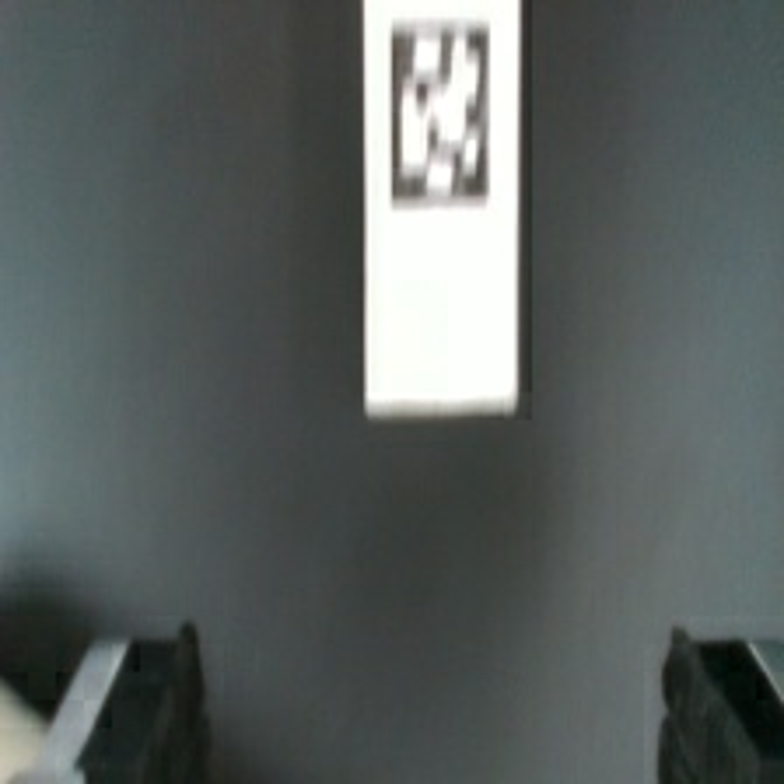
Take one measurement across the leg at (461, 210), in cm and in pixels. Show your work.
Actual span ≈ 3.0 cm
Edge pixels: (365, 210), (519, 210)
Span in pixels = 519 - 365 = 154 px
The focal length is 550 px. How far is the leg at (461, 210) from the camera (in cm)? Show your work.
Depth = focal length * actual span / span in pixels = 550 * 3.0 / 154 = 10.7 cm
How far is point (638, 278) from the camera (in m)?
0.142
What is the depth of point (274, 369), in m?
0.139
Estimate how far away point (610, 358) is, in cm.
14.2
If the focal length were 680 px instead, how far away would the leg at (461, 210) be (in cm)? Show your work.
Depth = focal length * actual span / span in pixels = 680 * 3.0 / 154 = 13.2 cm
